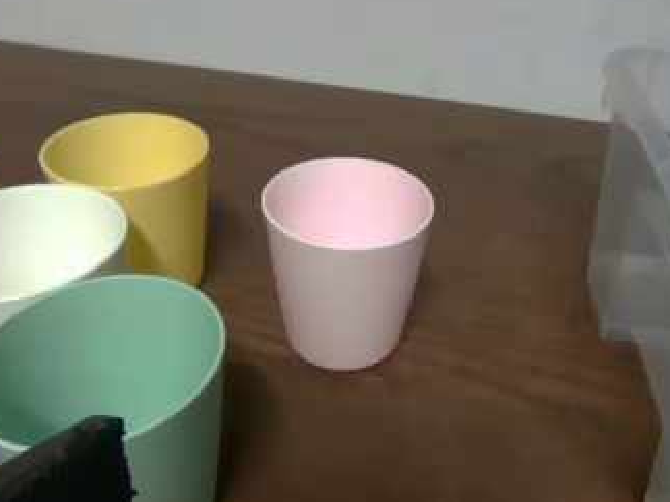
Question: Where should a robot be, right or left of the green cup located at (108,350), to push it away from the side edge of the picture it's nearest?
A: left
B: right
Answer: A

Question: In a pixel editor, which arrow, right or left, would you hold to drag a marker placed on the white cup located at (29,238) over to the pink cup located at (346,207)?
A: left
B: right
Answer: B

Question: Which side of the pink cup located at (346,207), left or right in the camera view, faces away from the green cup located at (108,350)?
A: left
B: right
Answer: B

